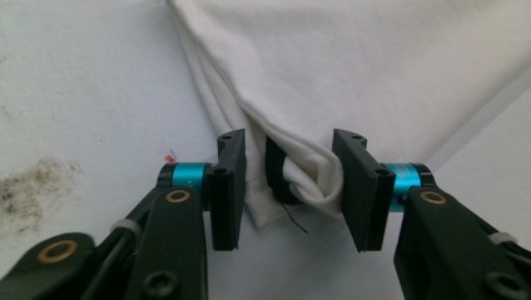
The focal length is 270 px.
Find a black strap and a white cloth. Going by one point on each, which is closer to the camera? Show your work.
Black strap: pixel (276, 154), depth ≈ 9.9 cm
White cloth: pixel (382, 69), depth ≈ 13.8 cm
Depths: 9.9 < 13.8
Answer: black strap
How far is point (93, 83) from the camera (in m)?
0.131
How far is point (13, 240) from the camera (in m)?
0.093
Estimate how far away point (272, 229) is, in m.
0.102
